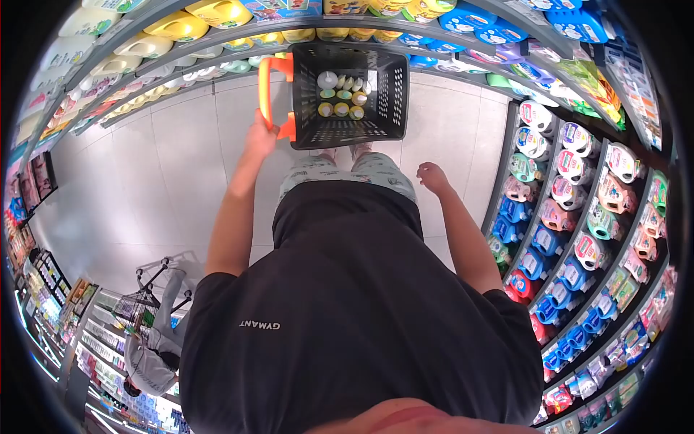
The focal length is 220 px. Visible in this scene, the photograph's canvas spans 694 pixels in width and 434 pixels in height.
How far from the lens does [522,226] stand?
1446 millimetres

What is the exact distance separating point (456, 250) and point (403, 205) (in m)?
0.177

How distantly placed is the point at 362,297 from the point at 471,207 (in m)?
1.822

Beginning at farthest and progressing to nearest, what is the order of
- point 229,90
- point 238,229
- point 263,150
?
1. point 229,90
2. point 263,150
3. point 238,229

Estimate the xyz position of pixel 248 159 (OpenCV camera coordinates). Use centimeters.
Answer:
(-19.4, -11.3, 41.3)

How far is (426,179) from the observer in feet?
1.955

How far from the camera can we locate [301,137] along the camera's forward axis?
0.764 metres

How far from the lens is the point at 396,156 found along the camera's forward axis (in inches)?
56.50

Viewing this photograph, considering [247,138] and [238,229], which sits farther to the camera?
[247,138]

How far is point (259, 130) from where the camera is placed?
0.436 metres

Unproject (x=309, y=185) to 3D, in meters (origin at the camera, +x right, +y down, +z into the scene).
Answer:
(-0.090, -0.076, 0.562)

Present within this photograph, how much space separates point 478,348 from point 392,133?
89.1 cm

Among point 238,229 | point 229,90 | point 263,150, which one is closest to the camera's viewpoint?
point 238,229

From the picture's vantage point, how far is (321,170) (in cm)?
63.3

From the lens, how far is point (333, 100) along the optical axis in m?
1.127

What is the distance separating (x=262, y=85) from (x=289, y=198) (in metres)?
0.293

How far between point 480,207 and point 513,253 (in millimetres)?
537

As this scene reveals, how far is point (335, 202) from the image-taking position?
474 millimetres

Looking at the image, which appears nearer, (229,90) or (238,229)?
(238,229)

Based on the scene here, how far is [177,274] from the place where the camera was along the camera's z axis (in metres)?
1.723

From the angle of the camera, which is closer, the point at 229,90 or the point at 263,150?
the point at 263,150

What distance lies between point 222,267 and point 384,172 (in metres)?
0.521

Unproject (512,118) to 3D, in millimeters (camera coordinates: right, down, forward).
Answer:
(1314, -758, 1247)
